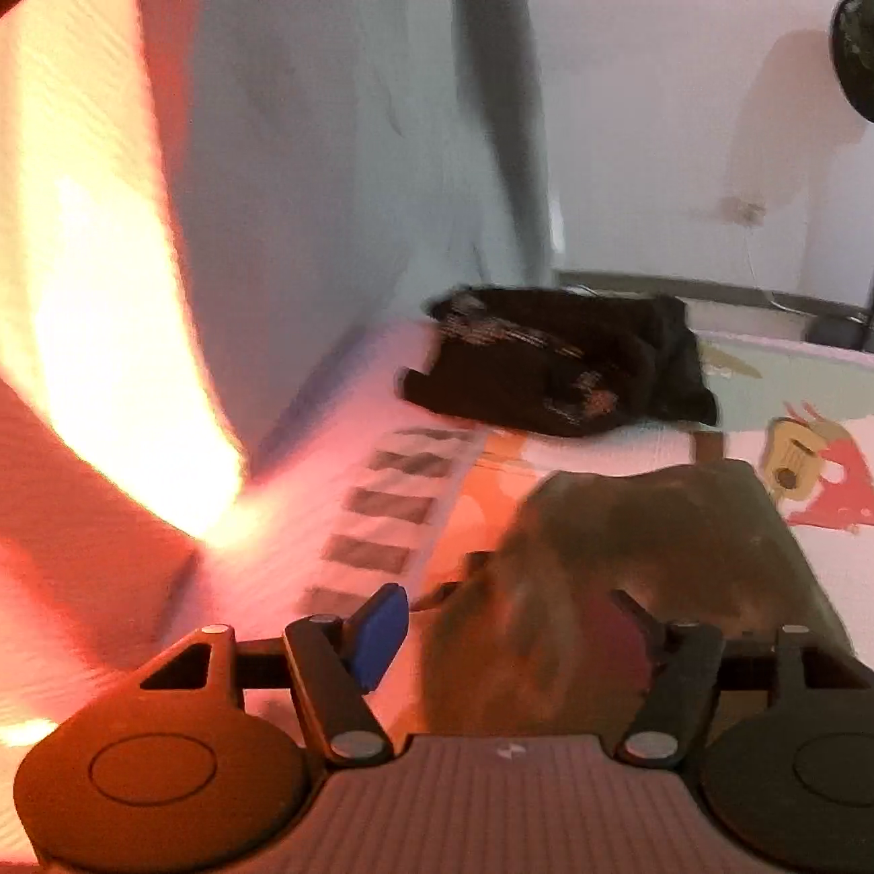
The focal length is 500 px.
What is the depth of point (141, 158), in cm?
26.4
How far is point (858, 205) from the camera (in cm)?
95.6
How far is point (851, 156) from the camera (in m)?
0.862
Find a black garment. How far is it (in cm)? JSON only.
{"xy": [526, 359], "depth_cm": 46.2}
